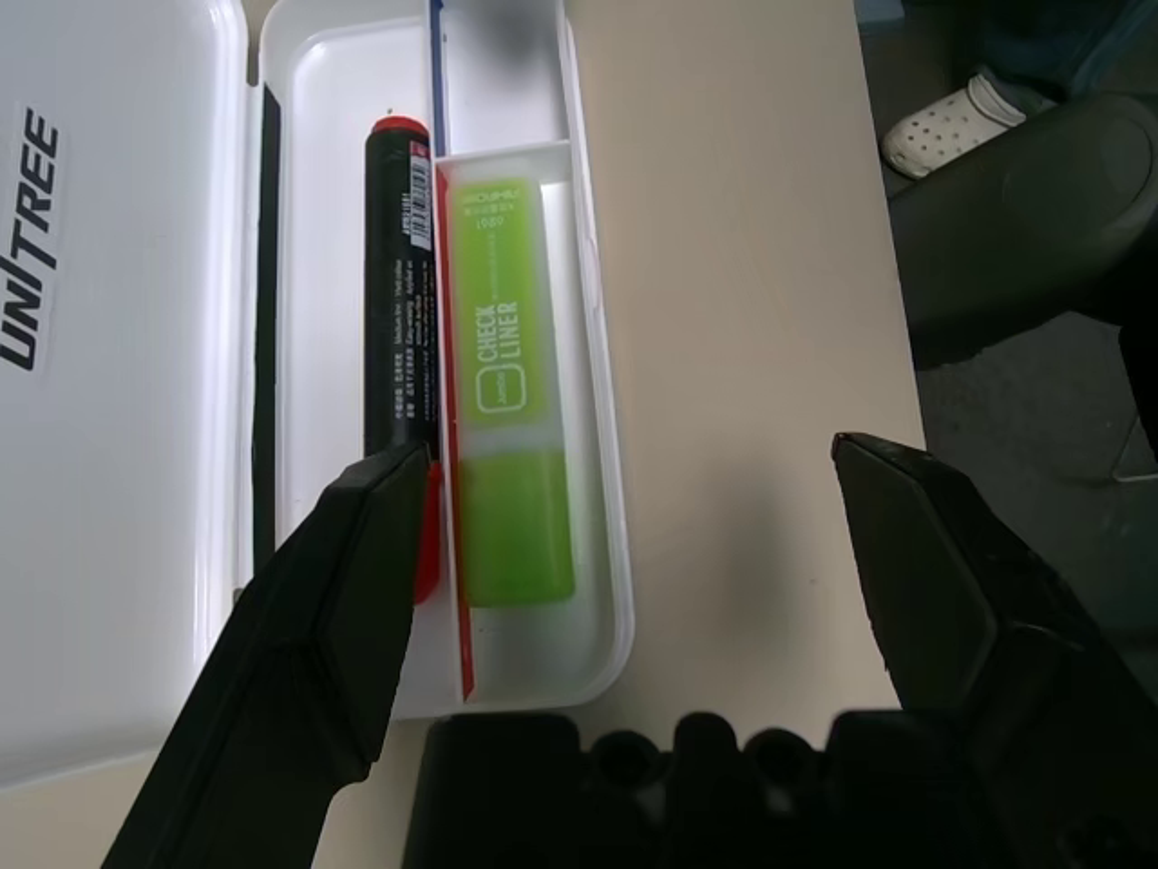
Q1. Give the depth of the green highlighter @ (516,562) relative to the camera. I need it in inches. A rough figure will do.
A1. 6 in.

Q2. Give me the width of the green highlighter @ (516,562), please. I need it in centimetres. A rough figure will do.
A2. 2 cm.

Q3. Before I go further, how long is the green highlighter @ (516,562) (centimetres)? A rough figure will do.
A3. 10 cm.

